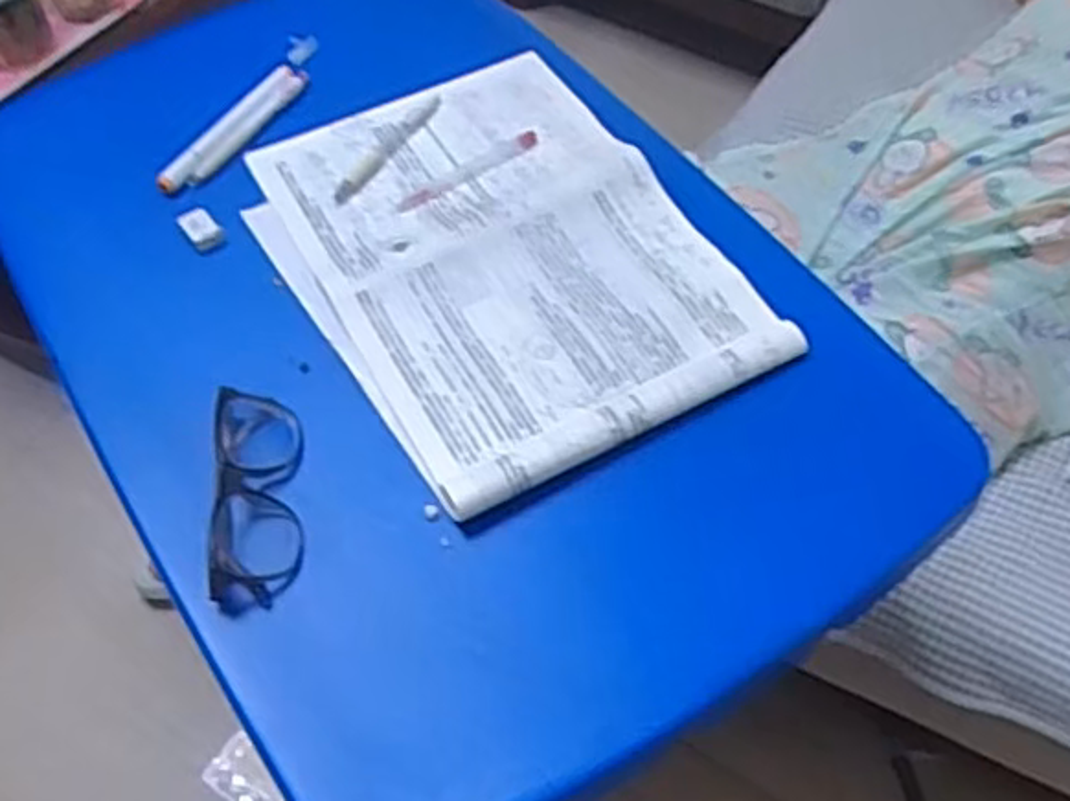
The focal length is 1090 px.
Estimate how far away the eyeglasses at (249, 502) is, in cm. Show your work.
Edge pixels: (237, 390), (237, 616)
True span: about 13.8 cm
Span in pixels = 616 - 390 = 226 px
Depth = focal length * true span / span in pixels = 1090 * 13.8 / 226 = 66.6 cm
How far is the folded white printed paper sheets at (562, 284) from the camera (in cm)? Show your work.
Edge pixels: (247, 157), (806, 348)
True span: about 42.4 cm
Span in pixels = sqrt((806 - 247)^2 + (348 - 157)^2) = 591 px
Depth = focal length * true span / span in pixels = 1090 * 42.4 / 591 = 78.2 cm
